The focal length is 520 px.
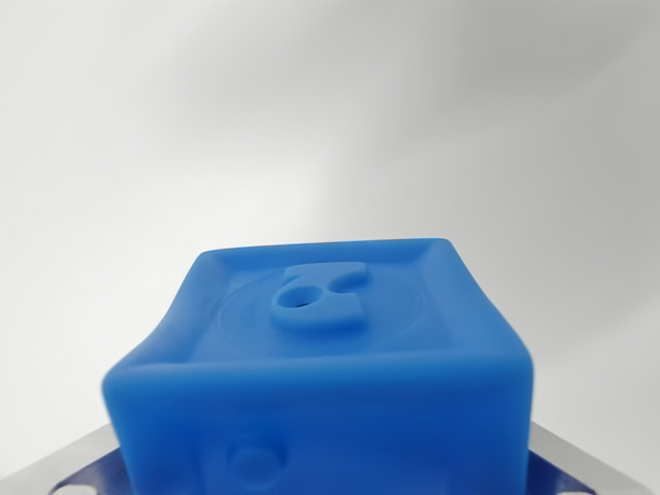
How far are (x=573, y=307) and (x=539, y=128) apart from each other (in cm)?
9.7

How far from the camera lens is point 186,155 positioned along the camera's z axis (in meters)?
0.255

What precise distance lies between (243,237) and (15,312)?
0.131 meters

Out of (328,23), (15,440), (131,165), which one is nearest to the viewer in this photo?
(328,23)

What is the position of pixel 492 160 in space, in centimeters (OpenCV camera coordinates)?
(7.5, -4.3, 25.4)

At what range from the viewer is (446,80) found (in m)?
0.243

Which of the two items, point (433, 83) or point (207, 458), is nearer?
point (207, 458)

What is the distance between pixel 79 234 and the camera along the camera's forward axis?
26.7 cm

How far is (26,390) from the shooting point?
0.295 m

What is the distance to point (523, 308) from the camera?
27.7 cm

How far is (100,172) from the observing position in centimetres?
25.8

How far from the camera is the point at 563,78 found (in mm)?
243

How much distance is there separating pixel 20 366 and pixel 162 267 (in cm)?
10.2

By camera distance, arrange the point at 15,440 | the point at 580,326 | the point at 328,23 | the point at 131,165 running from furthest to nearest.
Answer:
the point at 15,440, the point at 580,326, the point at 131,165, the point at 328,23

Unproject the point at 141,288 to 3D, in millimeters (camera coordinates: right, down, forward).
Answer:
(-103, 21, 276)

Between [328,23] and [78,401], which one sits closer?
[328,23]

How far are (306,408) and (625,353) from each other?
0.887ft

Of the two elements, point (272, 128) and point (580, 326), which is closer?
point (272, 128)

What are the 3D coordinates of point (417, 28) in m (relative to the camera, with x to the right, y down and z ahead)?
(0.036, -0.100, 0.237)

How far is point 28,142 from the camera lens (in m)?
0.254

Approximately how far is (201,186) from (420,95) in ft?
0.376

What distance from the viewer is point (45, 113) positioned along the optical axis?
0.819ft
